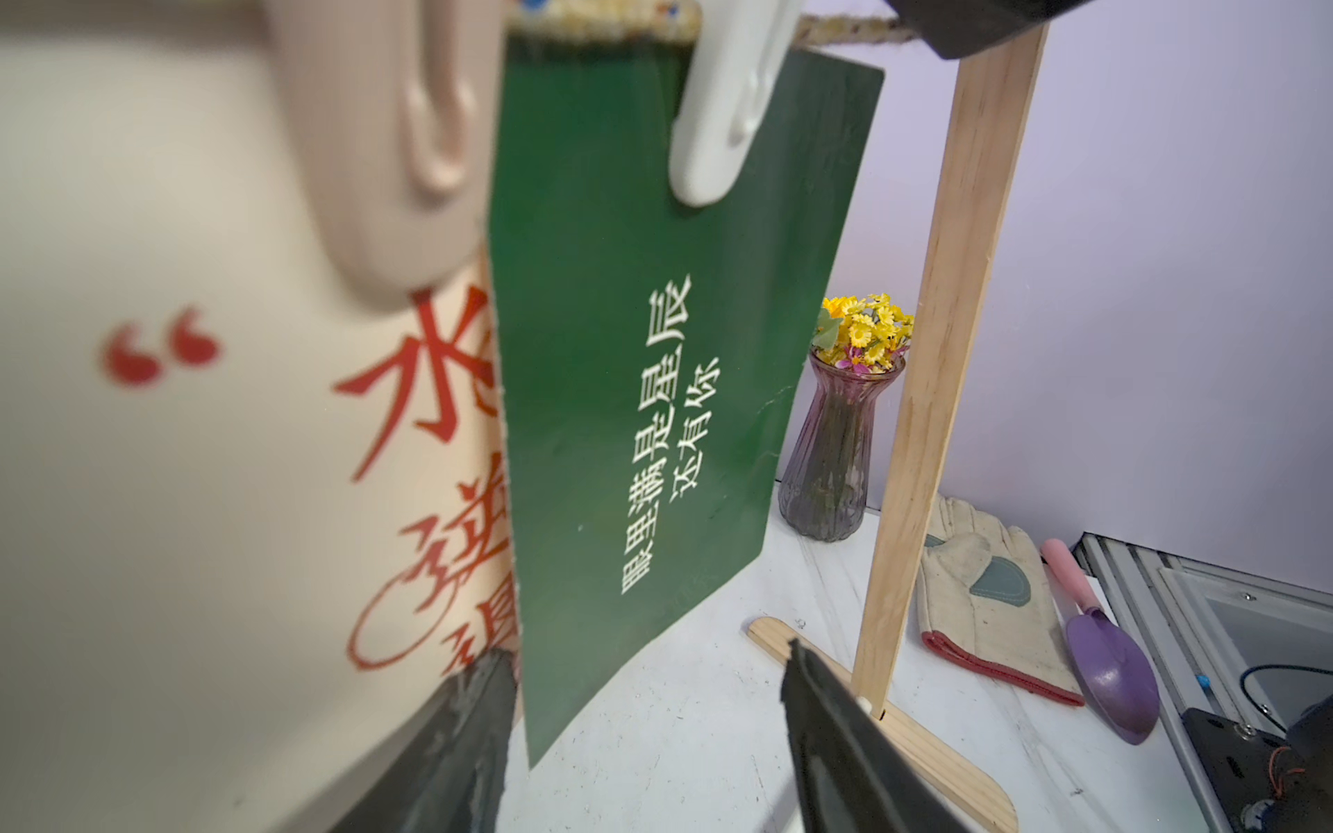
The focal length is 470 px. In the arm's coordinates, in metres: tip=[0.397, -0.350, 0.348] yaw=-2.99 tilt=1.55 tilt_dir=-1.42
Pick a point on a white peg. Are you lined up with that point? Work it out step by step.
White peg: pixel (721, 122)
Spot straight below the gripper: below the image
Gap right in the image ≈ 0.009 m
Gap up in the image ≈ 0.022 m
Image right, in the arm's axes = (cos(yaw), sin(yaw)) = (cos(-2.99), sin(-2.99)) = (-0.989, -0.151)
Image up, in the arm's axes = (-sin(yaw), cos(yaw)) = (0.151, -0.989)
Move = gap right × image right + gap up × image up = 0.009 × (-0.989, -0.151) + 0.022 × (0.151, -0.989) = (-0.006, -0.023) m
Goal = tip + move = (0.397, -0.350) + (-0.006, -0.023) = (0.391, -0.373) m
Length of the move = √((-0.006)² + (-0.023)²) = 0.024 m
Lined up (within 0.02 m)? 0.024 ≥ 0.02, so no
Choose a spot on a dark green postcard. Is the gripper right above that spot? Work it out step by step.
Dark green postcard: pixel (650, 403)
Spot straight below the gripper: below the image
Gap right in the image ≈ -0.001 m
Gap up in the image ≈ 0.045 m
Image right, in the arm's axes = (cos(yaw), sin(yaw)) = (cos(-2.99), sin(-2.99)) = (-0.989, -0.151)
Image up, in the arm's axes = (-sin(yaw), cos(yaw)) = (0.151, -0.989)
Move = gap right × image right + gap up × image up = -0.001 × (-0.989, -0.151) + 0.045 × (0.151, -0.989) = (0.008, -0.044) m
Goal = tip + move = (0.397, -0.350) + (0.008, -0.044) = (0.405, -0.394) m
Length of the move = √(0.008² + (-0.044)²) = 0.045 m
Lined up (within 0.02 m)? 0.045 ≥ 0.02, so no
